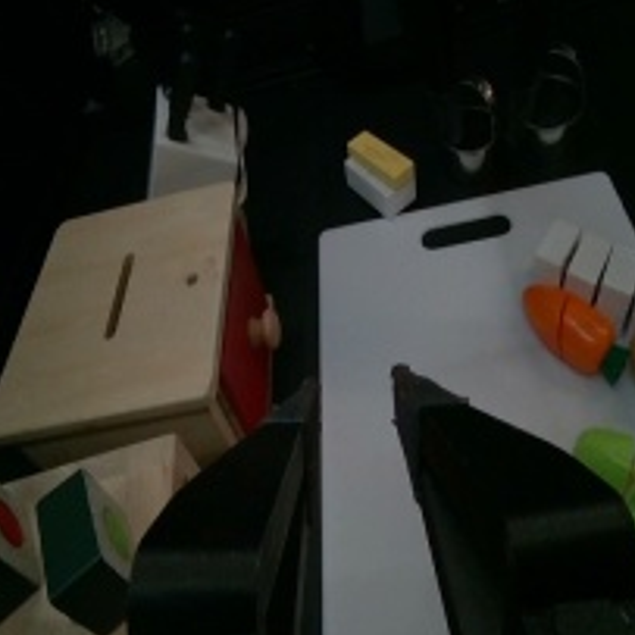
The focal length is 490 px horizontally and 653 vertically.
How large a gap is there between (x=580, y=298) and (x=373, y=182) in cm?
20.8

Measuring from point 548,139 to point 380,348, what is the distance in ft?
0.813

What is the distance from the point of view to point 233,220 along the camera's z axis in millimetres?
357

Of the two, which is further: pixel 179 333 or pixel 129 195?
pixel 129 195

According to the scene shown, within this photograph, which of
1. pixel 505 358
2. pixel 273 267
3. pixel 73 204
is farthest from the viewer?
pixel 73 204

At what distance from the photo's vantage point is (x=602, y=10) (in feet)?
1.874

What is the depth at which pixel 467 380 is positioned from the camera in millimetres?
380

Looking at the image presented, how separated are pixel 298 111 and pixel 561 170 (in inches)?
12.11

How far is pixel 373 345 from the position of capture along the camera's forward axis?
16.40 inches

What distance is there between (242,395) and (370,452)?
10.5 cm

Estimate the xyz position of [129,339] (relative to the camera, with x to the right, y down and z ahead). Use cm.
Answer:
(-11.9, 1.1, 32.0)

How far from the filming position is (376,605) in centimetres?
32.0

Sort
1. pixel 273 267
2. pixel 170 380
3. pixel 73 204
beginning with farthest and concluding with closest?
pixel 73 204 > pixel 273 267 > pixel 170 380

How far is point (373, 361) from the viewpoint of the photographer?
40.9 cm

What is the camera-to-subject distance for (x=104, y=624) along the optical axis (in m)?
0.202

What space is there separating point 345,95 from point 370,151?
5.59 inches

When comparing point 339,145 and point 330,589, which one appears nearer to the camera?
point 330,589

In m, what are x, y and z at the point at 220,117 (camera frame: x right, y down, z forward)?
(-0.082, -0.128, 0.422)

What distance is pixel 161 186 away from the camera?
39.9 cm

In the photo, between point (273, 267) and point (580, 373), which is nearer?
point (580, 373)

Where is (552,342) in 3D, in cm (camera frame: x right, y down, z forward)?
(17.7, 1.4, 35.9)

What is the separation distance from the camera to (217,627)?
7.0 cm

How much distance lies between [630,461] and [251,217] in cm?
38.8
